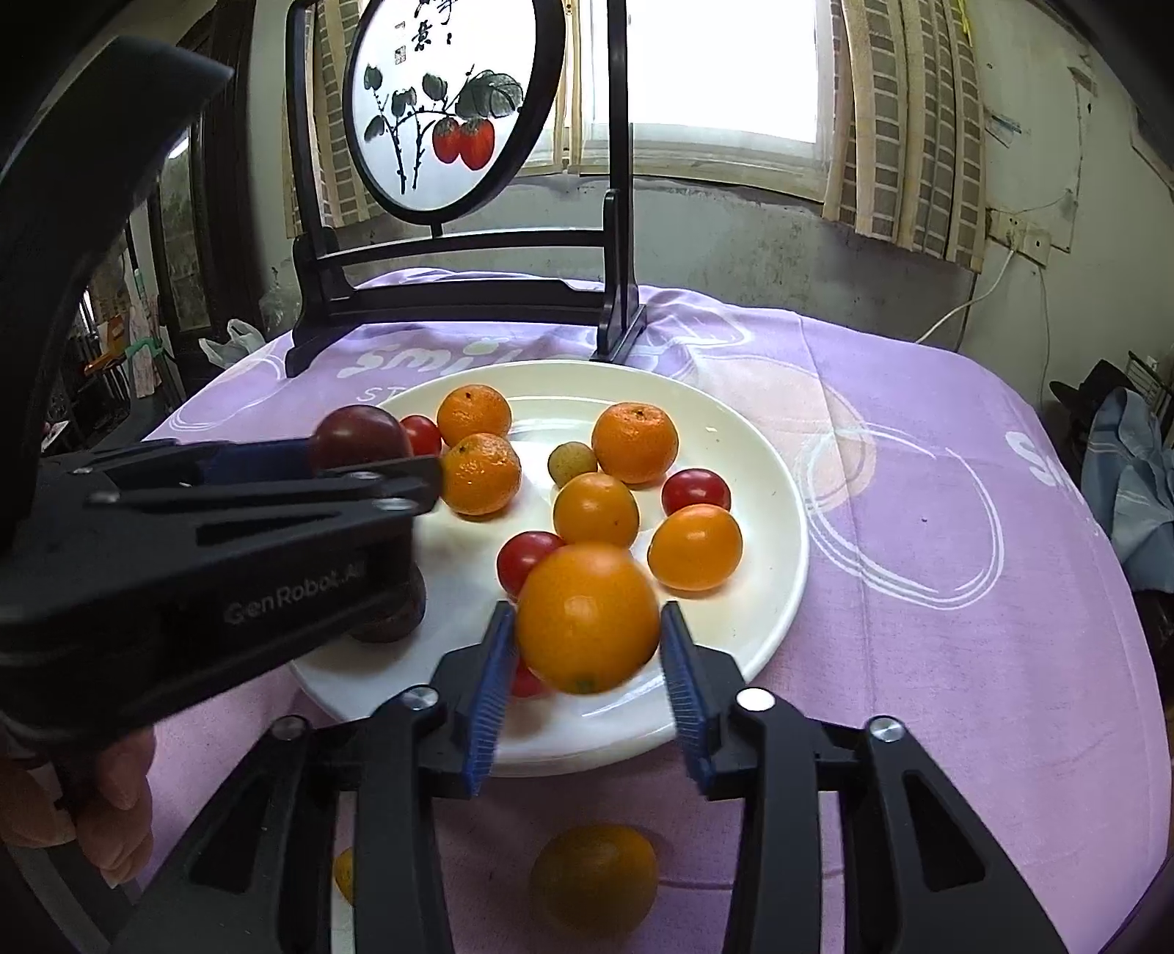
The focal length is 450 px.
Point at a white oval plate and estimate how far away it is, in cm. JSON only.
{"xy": [556, 733], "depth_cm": 13.5}
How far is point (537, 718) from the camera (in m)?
0.14
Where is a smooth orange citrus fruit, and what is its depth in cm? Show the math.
Location: (593, 508)
Endpoints: (554, 504), (638, 513)
Size in the image = sqrt((638 - 554)^2 + (513 - 504)^2) = 84 px
Physical size ≈ 3.5 cm
Depth = focal length * physical size / size in the image = 450 * 3.5 / 84 = 18.8 cm
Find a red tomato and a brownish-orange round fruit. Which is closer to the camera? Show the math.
Red tomato: at (698, 485), depth ≈ 20.1 cm
Brownish-orange round fruit: at (588, 614), depth ≈ 9.6 cm
Depths: 9.6 < 20.1
Closer: brownish-orange round fruit
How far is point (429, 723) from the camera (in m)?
0.07
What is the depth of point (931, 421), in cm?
27.3
